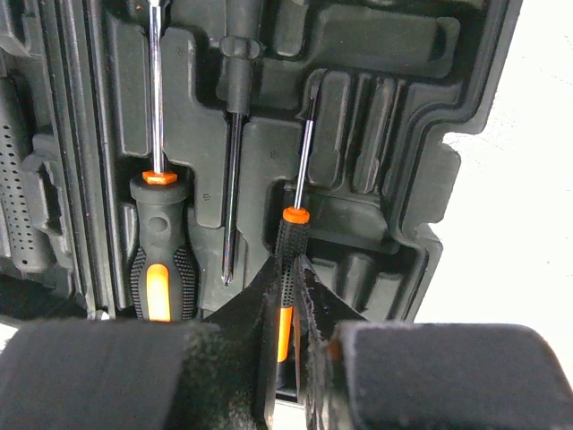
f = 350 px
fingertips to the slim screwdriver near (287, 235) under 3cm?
Yes.
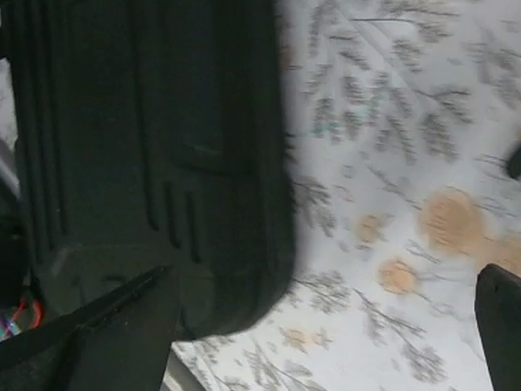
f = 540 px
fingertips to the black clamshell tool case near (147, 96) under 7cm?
No.
